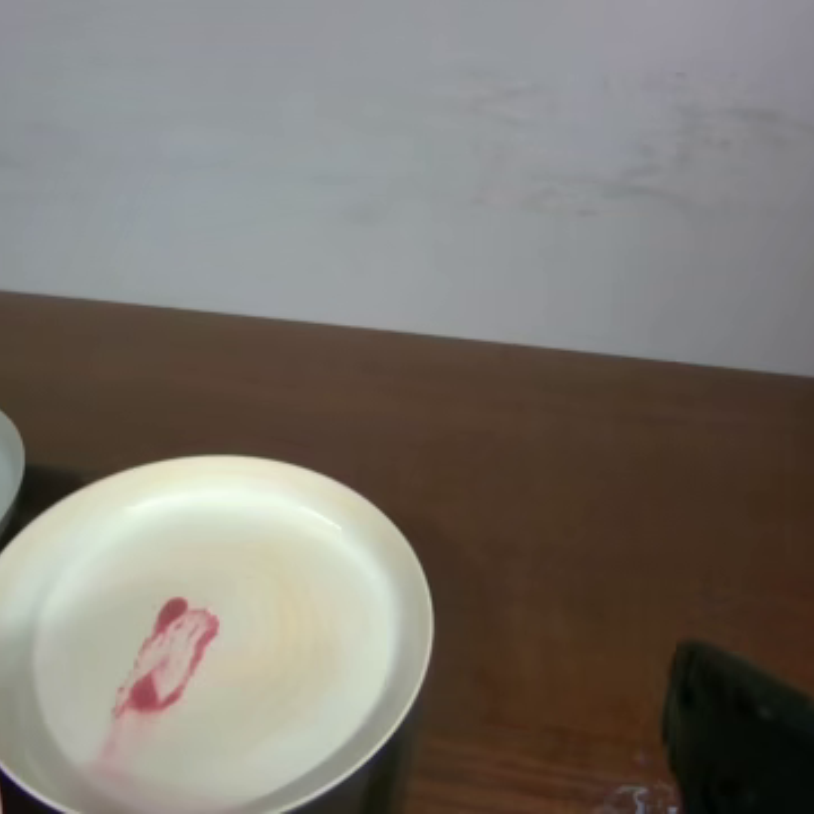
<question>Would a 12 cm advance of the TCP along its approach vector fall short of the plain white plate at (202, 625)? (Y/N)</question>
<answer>Y.</answer>
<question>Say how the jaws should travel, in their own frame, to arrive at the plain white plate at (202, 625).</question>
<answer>Left by 4.6 cm, down by 14.5 cm, forward by 17.4 cm.</answer>
